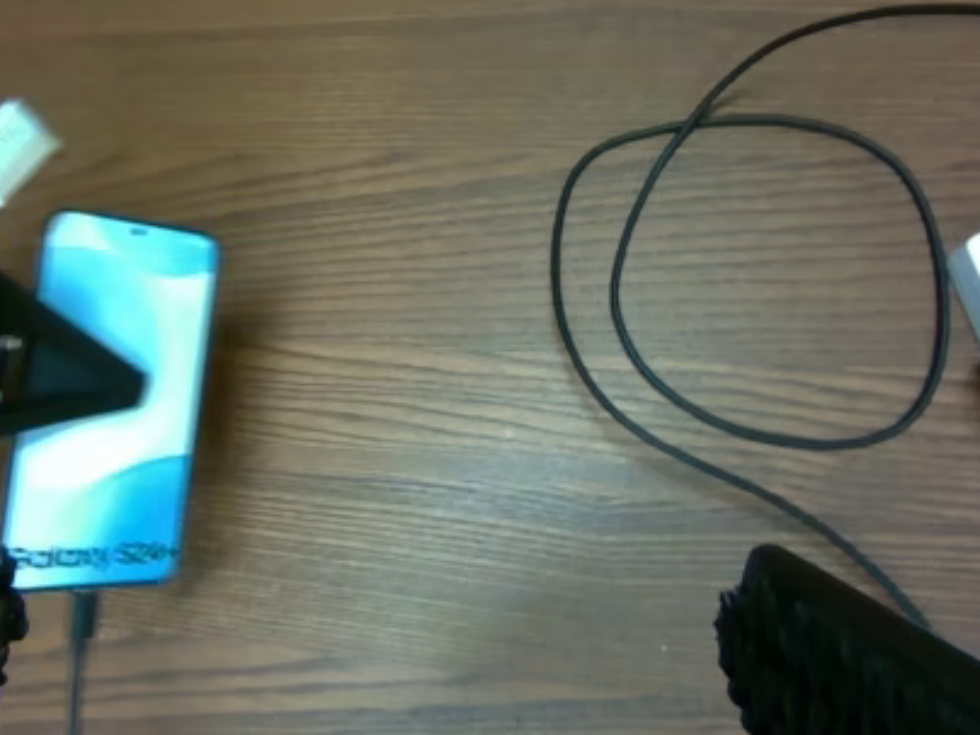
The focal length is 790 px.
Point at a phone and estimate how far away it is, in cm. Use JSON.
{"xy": [129, 272], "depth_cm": 34.0}
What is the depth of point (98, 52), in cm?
54.0
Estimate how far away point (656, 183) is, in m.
0.442
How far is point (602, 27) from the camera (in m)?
0.477
